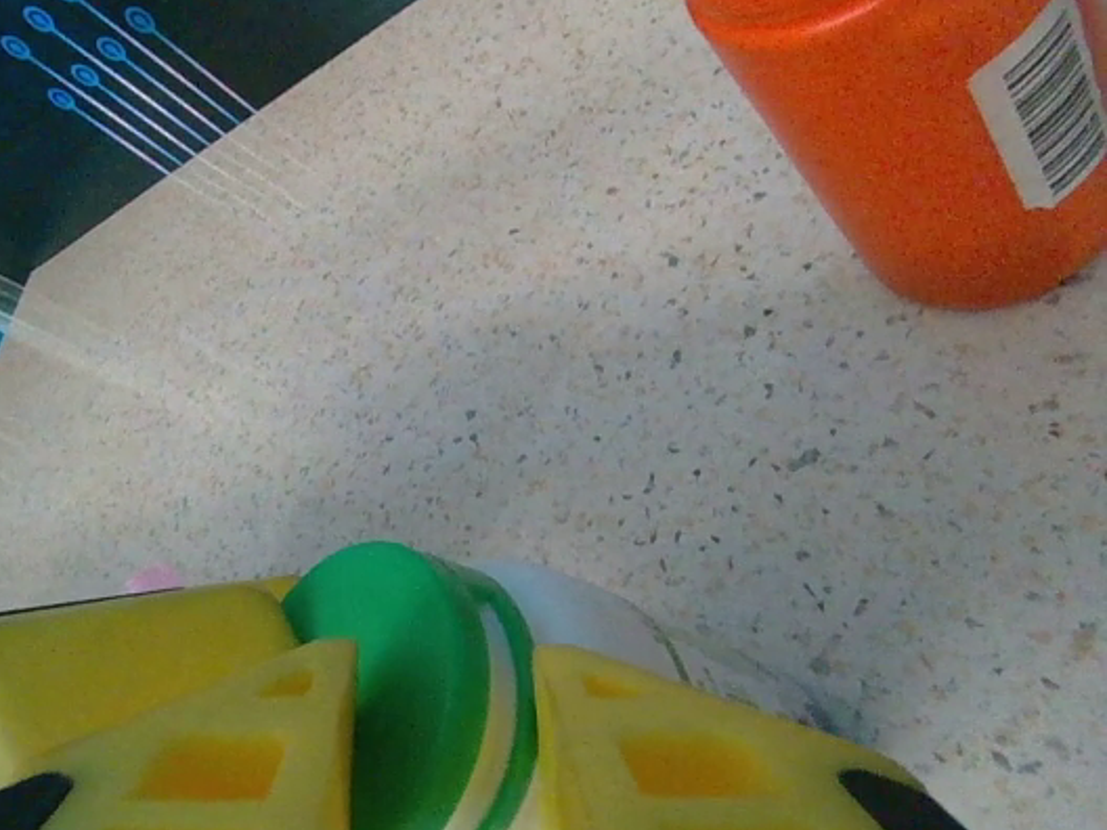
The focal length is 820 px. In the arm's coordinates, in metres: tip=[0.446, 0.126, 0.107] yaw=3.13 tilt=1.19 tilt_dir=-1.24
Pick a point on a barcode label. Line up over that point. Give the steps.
Barcode label: pixel (1038, 91)
Going straight down, the gripper lands at: (451, 688)
Error right in the picture ≈ 0.081 m
Error up in the picture ≈ 0.082 m
Picture right, in the arm's axes = (cos(yaw), sin(yaw)) = (cos(3.13), sin(3.13)) = (-1.000, 0.012)
Picture up, in the arm's axes = (-sin(yaw), cos(yaw)) = (-0.012, -1.000)
Move = error right × picture right + error up × picture up = 0.081 × (-1.000, 0.012) + 0.082 × (-0.012, -1.000) = (-0.082, -0.081) m
New position = tip + move = (0.446, 0.126) + (-0.082, -0.081) = (0.364, 0.045) m
Length of the move = √((-0.082)² + (-0.081)²) = 0.115 m
Already lined up (within 0.02 m)? 0.115 ≥ 0.02, so no
